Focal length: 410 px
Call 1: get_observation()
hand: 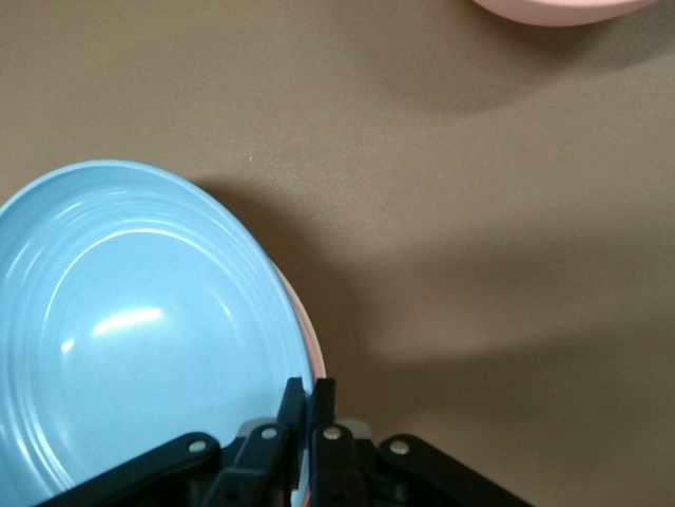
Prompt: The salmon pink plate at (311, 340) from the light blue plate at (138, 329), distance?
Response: Somewhere around 9.5 cm.

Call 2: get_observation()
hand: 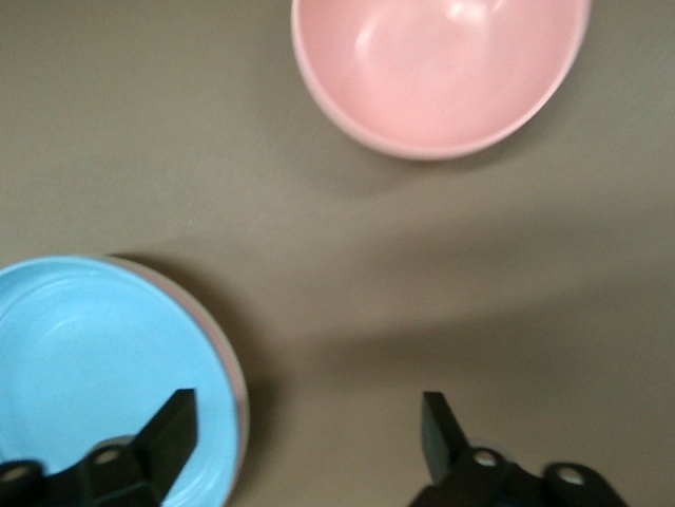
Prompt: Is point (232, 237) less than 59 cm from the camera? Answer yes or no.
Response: yes

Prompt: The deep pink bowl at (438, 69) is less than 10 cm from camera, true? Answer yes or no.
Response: no

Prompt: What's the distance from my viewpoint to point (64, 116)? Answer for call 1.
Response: Approximately 23.3 cm.

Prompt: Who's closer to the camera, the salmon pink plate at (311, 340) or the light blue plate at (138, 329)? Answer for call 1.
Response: The salmon pink plate is closer to the camera.

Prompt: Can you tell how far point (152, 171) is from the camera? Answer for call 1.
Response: Around 17.1 cm.

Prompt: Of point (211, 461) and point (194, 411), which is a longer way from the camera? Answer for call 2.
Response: It's point (211, 461).

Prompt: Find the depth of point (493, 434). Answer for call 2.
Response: I'd estimate 26.5 cm.

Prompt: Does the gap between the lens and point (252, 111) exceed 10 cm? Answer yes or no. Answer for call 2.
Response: yes

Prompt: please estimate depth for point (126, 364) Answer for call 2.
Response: 26.0 cm.

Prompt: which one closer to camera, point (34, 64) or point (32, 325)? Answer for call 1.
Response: Point (32, 325) is nearer the lens.

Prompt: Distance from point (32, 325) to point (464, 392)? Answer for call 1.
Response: It comes to 21.8 cm.

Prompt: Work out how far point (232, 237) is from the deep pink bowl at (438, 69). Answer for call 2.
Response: About 16.2 cm.

